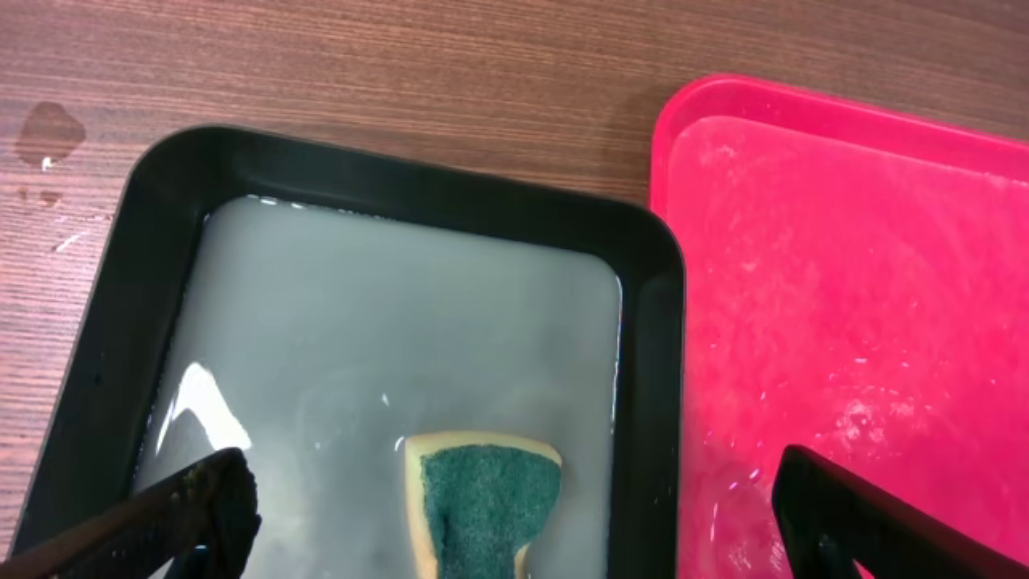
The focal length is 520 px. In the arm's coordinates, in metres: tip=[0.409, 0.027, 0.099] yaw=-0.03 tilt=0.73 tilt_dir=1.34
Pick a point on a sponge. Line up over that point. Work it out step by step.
Sponge: pixel (479, 499)
Going straight down, the gripper lands at: (468, 454)
Error right in the picture ≈ 0.004 m
Error up in the picture ≈ -0.014 m
Picture right, in the arm's axes = (cos(yaw), sin(yaw)) = (cos(-0.03), sin(-0.03)) = (1.000, -0.030)
Picture up, in the arm's axes = (-sin(yaw), cos(yaw)) = (0.030, 1.000)
Move = error right × picture right + error up × picture up = 0.004 × (1.000, -0.030) + (-0.014) × (0.030, 1.000) = (0.004, -0.014) m
Target = tip + move = (0.409, 0.027) + (0.004, -0.014) = (0.413, 0.013) m
Length of the move = √(0.004² + (-0.014)²) = 0.015 m
Lined up to begin with (within 0.02 m)? 0.015 < 0.02, so yes
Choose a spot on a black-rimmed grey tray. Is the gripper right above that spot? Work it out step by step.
Black-rimmed grey tray: pixel (402, 169)
Going straight down, the gripper lands at: (468, 454)
Error right in the picture ≈ -0.027 m
Error up in the picture ≈ 0.094 m
Picture right, in the arm's axes = (cos(yaw), sin(yaw)) = (cos(-0.03), sin(-0.03)) = (1.000, -0.030)
Picture up, in the arm's axes = (-sin(yaw), cos(yaw)) = (0.030, 1.000)
Move = error right × picture right + error up × picture up = -0.027 × (1.000, -0.030) + 0.094 × (0.030, 1.000) = (-0.024, 0.095) m
Target = tip + move = (0.409, 0.027) + (-0.024, 0.095) = (0.385, 0.122) m
Length of the move = √((-0.024)² + 0.095²) = 0.098 m
Lined up (within 0.02 m)? 0.098 ≥ 0.02, so no
